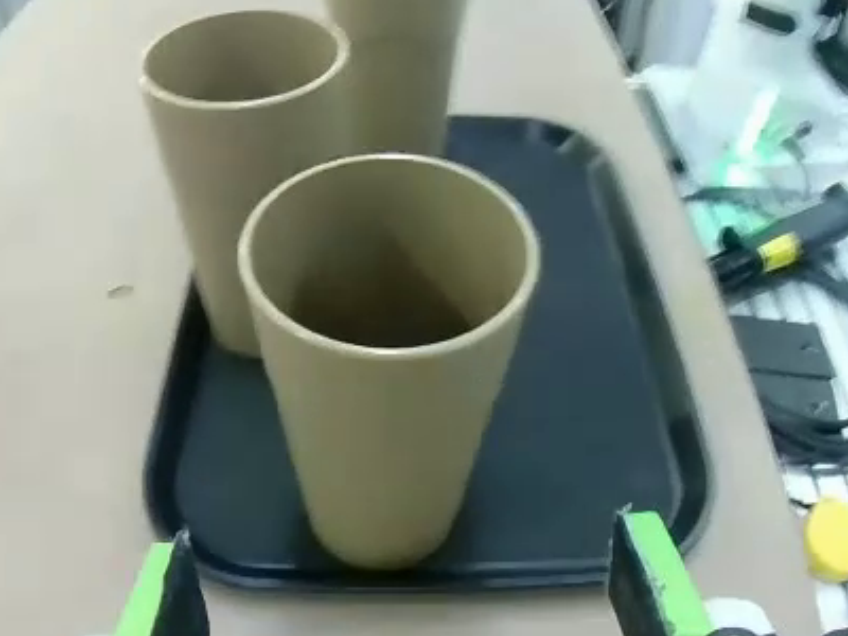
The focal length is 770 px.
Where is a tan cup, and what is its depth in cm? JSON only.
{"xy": [283, 113], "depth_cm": 28.1}
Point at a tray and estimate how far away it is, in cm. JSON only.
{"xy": [590, 439], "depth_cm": 36.5}
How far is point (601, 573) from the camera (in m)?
0.302
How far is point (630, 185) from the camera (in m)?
0.510
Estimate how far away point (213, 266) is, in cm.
34.4
